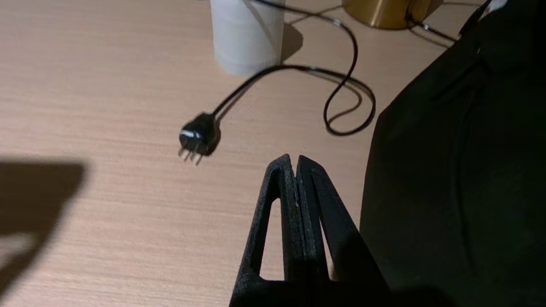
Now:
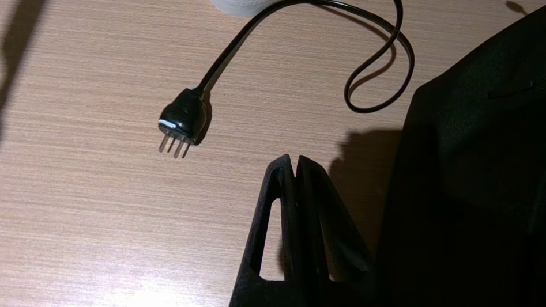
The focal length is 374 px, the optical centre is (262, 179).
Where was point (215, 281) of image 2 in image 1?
[220, 257]
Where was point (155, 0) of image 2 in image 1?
[181, 66]
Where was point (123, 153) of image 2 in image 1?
[147, 161]
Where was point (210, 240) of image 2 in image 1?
[216, 224]
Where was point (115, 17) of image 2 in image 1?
[150, 76]
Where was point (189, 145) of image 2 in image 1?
[202, 155]
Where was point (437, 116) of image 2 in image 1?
[394, 122]
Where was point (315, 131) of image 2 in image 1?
[303, 147]
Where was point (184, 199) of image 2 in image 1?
[196, 194]
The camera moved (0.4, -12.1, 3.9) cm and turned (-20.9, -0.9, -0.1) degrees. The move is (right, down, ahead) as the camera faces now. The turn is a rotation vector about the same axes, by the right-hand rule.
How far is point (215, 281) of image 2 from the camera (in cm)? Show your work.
In image 1: (220, 257)
Lens distortion: small
Without the rotation = (220, 257) rotated by (20.9, 0.9, 0.1) degrees = (226, 119)
Disparity in y = 119 - 281 = -162 px
Pixels from centre = 119 - 179 = -60 px
Depth = (focal length * move down - pixels from centre * move ahead) / disparity = (374 * (-12.1) - (-60) * 3.9) / (-162) = (-4525.4 - (-234)) / (-162) = -4291.4 / (-162) = 26.5 cm
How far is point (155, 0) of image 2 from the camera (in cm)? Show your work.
In image 1: (181, 66)
Lens distortion: small
Without the rotation = (181, 66) rotated by (20.9, 0.9, 0.1) degrees = (171, -110)
Disparity in y = -110 - 0 = -110 px
Pixels from centre = -110 - 179 = -289 px
Depth = (focal length * move down - pixels from centre * move ahead) / disparity = (374 * (-12.1) - (-289) * 3.9) / (-110) = (-4525.4 - (-1127.1)) / (-110) = -3398.3 / (-110) = 30.9 cm
